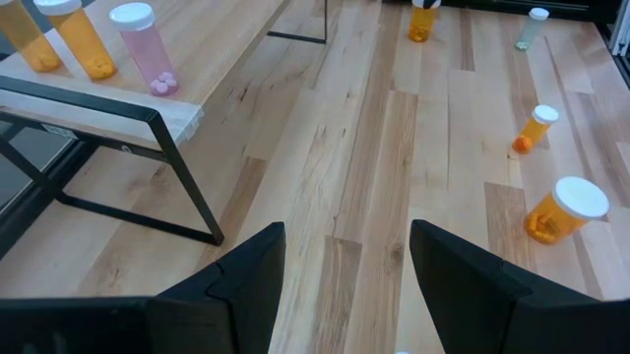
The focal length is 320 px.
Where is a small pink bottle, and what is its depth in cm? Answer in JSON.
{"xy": [132, 16], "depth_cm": 20.7}
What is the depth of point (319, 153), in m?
0.413
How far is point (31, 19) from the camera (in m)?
0.245
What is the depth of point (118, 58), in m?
0.280
